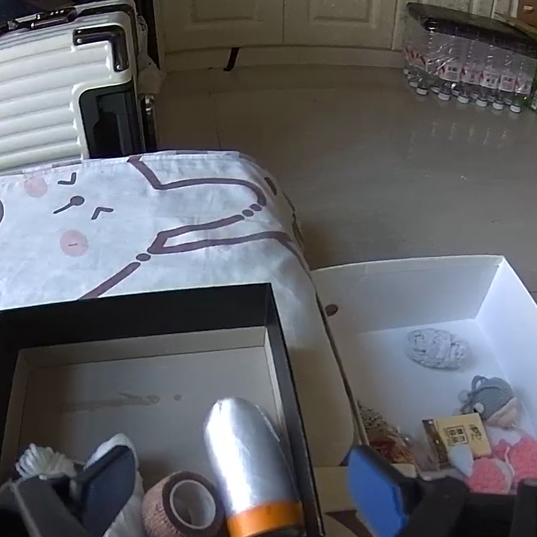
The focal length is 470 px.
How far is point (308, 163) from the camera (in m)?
0.901
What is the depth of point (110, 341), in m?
0.349
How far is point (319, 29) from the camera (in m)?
1.194
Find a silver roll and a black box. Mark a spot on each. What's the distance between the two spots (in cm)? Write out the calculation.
Silver roll: at (246, 462), depth ≈ 27.2 cm
Black box: at (135, 312), depth ≈ 33.2 cm
Offset across the image ≈ 12.1 cm
Depth offset = 33.2 - 27.2 = 6.0 cm
Distance = sqrt(offset across the image^2 + depth offset^2) = sqrt(12.1^2 + 6.0^2) = 13.5 cm
